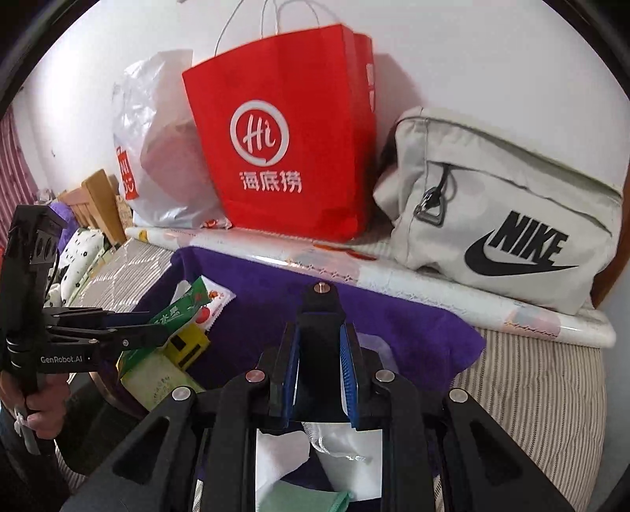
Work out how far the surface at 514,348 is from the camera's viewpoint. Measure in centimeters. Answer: 19.0
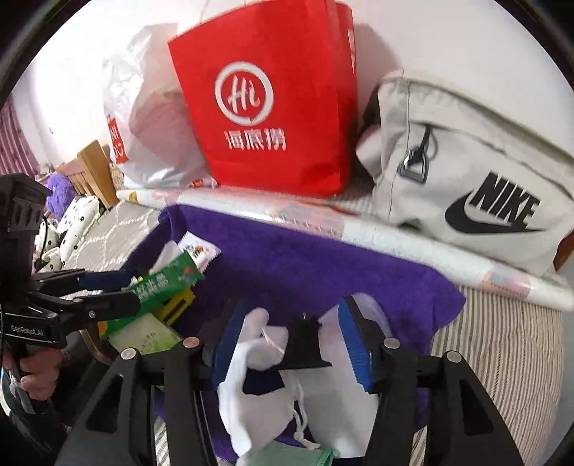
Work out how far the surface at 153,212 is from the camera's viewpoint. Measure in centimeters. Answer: 35.5
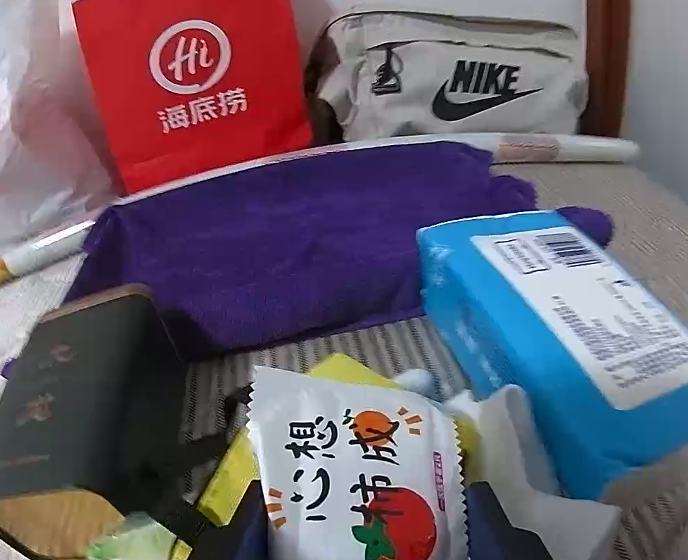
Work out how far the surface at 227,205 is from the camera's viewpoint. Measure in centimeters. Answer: 38.8
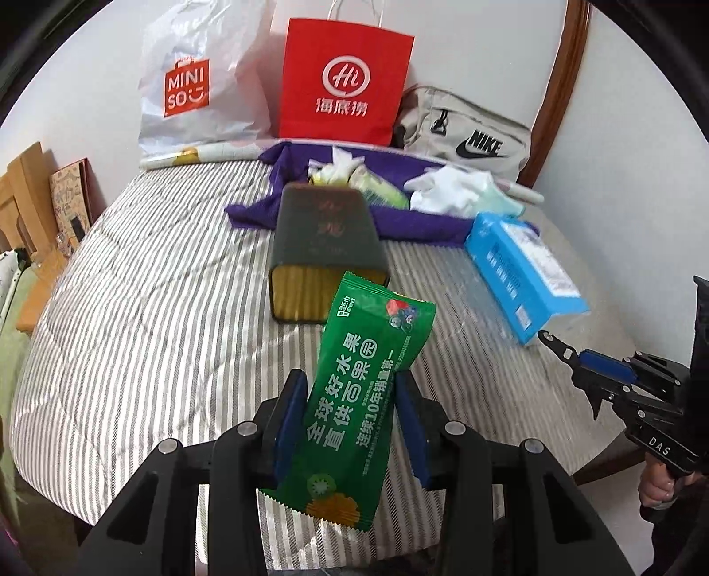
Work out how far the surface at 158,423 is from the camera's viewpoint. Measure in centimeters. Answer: 14.0
